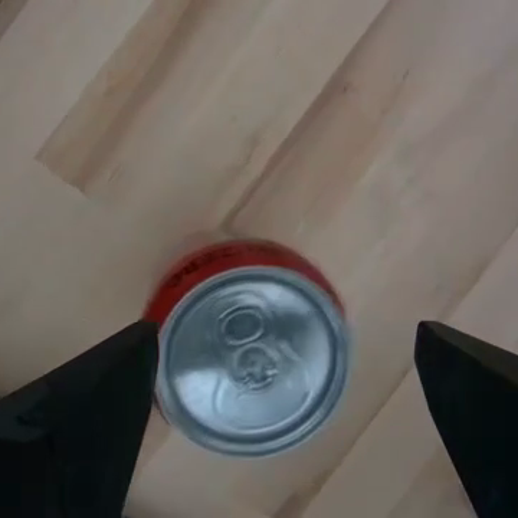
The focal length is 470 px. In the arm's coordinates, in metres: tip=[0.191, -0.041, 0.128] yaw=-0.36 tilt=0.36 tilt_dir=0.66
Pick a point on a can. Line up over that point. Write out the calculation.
Can: at (243, 308)
Spot straight below the gripper: (279, 331)
Error right in the image ≈ -0.010 m
Error up in the image ≈ 0.006 m
Image right, in the arm's axes = (cos(yaw), sin(yaw)) = (cos(-0.36), sin(-0.36)) = (0.936, -0.352)
Image up, in the arm's axes = (-sin(yaw), cos(yaw)) = (0.352, 0.936)
Move = error right × image right + error up × image up = -0.010 × (0.936, -0.352) + 0.006 × (0.352, 0.936) = (-0.007, 0.009) m
Target = tip + move = (0.191, -0.041) + (-0.007, 0.009) = (0.184, -0.032) m
Distance to move = √((-0.007)² + 0.009²) = 0.011 m
Lined up before moving (within 0.02 m)? 0.011 < 0.02, so yes
